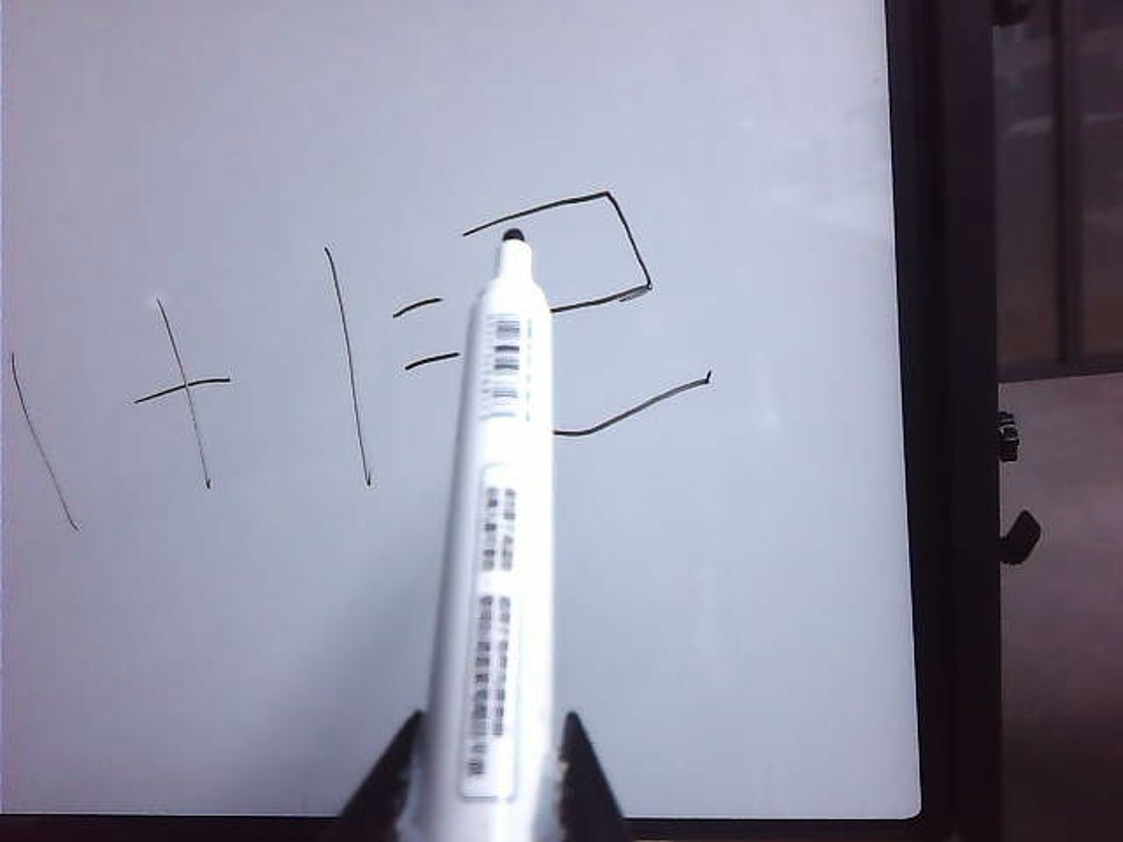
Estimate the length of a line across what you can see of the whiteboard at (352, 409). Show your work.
True size: about 47.2 cm
Endpoints: (32, 409), (899, 409)
Apparent size = 899 - 32 = 867 px
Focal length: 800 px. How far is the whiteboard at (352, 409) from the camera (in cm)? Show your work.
Depth = focal length * true size / apparent size = 800 * 47.2 / 867 = 43.6 cm
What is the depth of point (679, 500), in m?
0.41
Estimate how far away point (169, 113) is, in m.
0.39
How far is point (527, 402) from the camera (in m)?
0.12
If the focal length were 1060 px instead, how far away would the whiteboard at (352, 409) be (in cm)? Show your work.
Depth = focal length * true size / apparent size = 1060 * 47.2 / 867 = 57.7 cm
